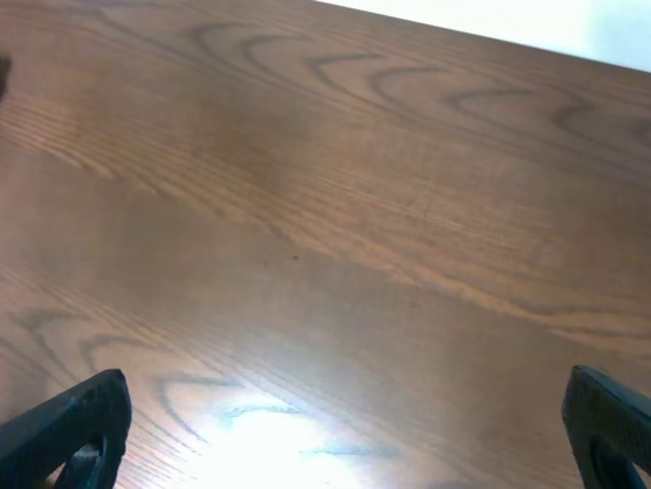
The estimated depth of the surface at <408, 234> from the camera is 53.1cm.
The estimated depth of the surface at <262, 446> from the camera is 50.1cm.
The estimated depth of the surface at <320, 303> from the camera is 53.0cm.
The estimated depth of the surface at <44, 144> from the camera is 66.5cm.
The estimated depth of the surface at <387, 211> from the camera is 54.3cm.
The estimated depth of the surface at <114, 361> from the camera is 55.8cm.
